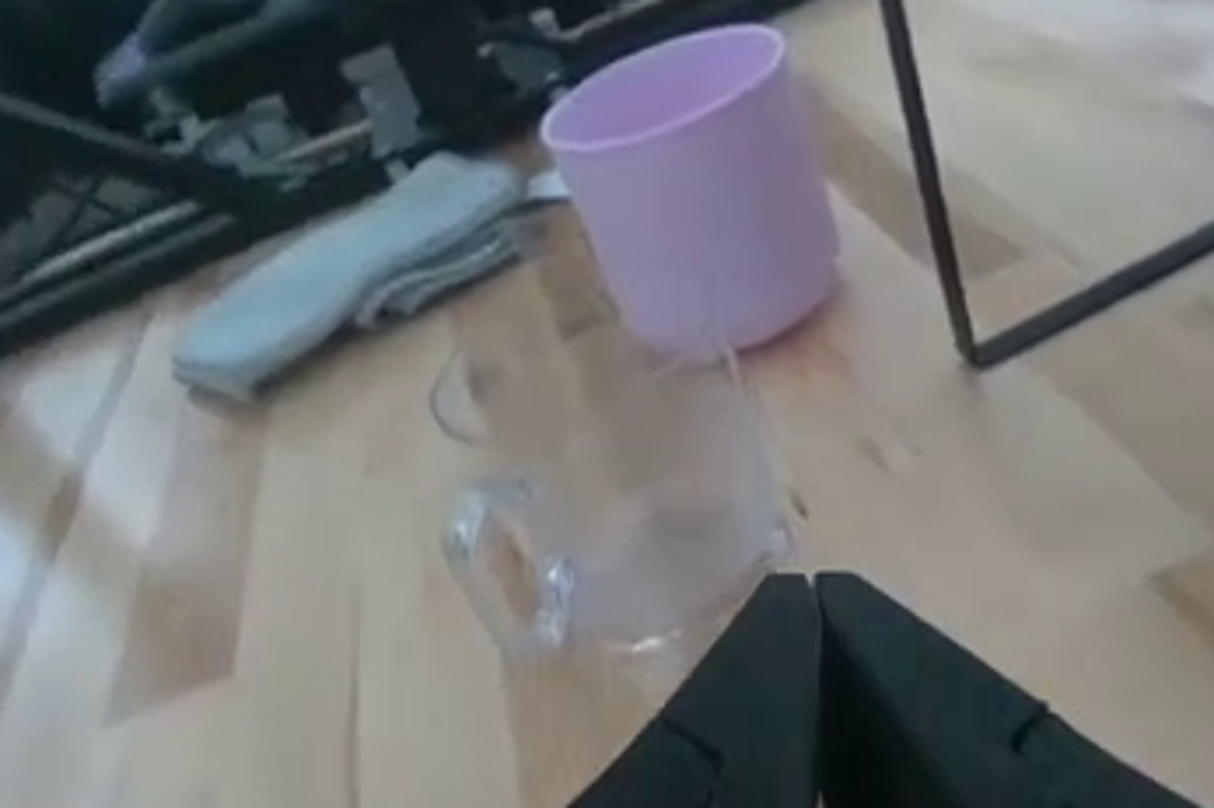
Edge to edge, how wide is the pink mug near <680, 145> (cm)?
Something like 8.0 cm.
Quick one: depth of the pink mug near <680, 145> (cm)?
It's about 34.2 cm away.
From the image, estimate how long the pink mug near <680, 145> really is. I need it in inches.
Probably 4.5 in.
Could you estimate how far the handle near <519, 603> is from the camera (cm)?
The handle near <519, 603> sits about 33.2 cm away.
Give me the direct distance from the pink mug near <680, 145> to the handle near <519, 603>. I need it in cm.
14.4 cm or so.
